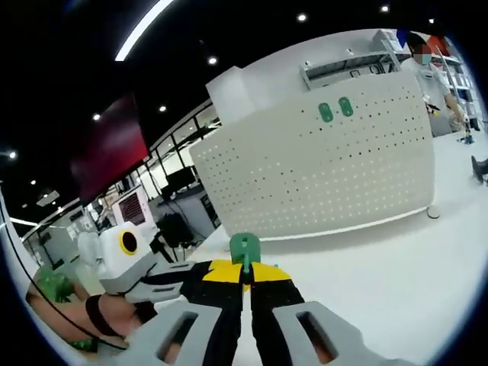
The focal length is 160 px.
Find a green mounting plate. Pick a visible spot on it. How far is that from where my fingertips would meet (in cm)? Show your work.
Where the fingertips would meet: at (259, 254), depth ≈ 12.8 cm
Green mounting plate: at (244, 247), depth ≈ 12.6 cm
Ahead = object depth - fingertip depth = 12.6 - 12.8 = -0.2 cm
Right of the fingertips ≈ -1.3 cm
Down from the fingertips ≈ -0.7 cm
Straight-line distance = √(ahead² + right² + down²) = √((-0.2)² + (-1.3)² + (-0.7)²) = 1.5 cm
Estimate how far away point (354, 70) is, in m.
1.644
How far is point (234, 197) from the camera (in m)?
0.500
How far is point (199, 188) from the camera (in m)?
2.503
